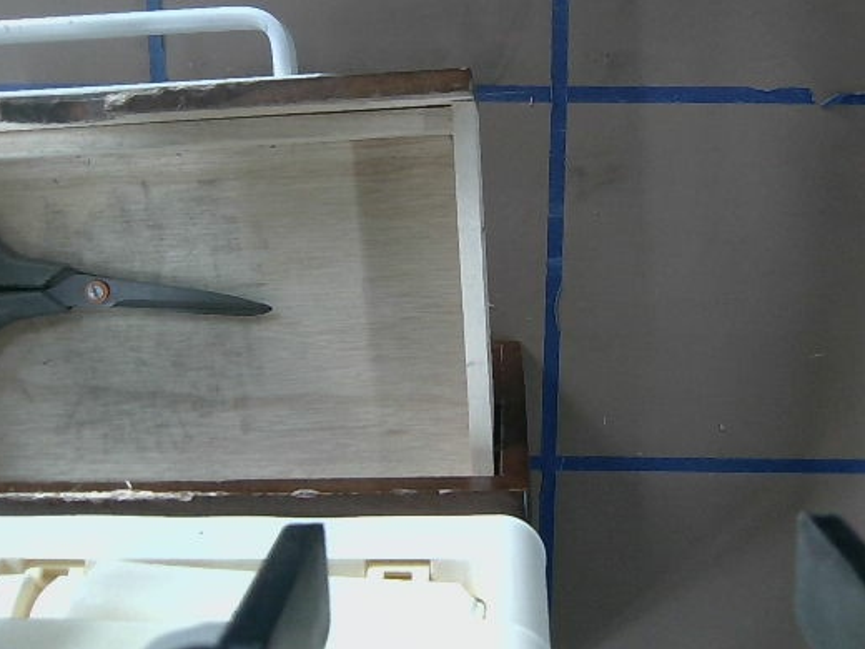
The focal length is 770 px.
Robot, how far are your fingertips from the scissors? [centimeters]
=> Around 31.3 centimetres, I'd say.
